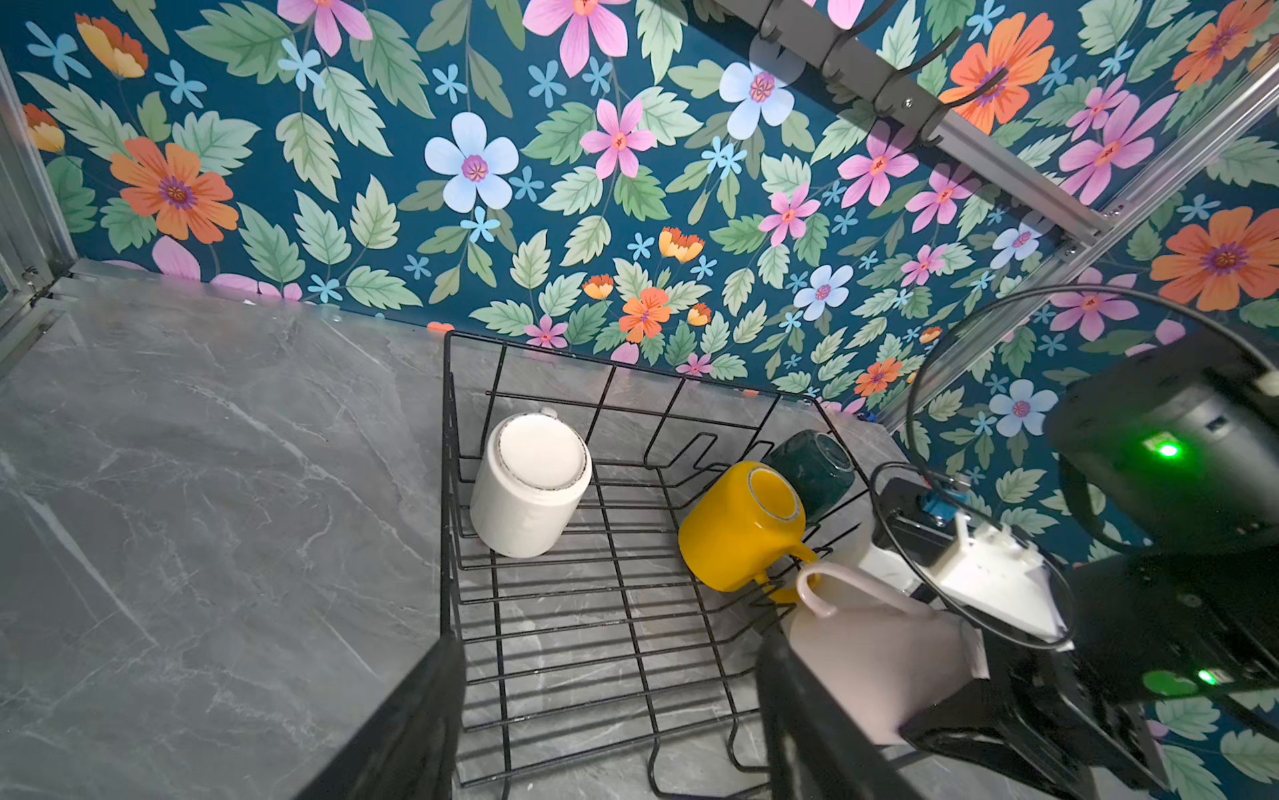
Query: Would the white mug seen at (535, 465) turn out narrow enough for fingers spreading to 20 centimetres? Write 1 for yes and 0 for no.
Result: 1
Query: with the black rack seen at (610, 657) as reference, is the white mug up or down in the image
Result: up
